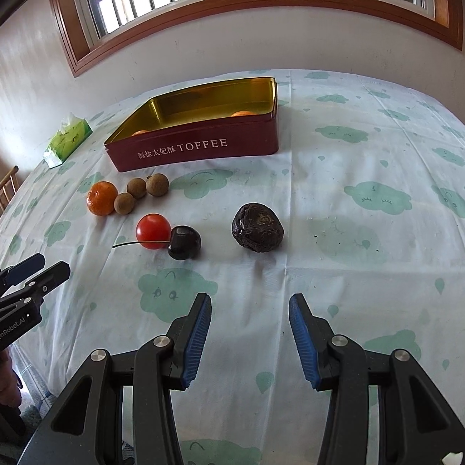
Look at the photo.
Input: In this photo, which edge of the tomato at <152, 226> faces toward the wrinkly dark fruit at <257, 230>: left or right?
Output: right
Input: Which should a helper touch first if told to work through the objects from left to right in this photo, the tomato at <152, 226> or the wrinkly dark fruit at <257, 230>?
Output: the tomato
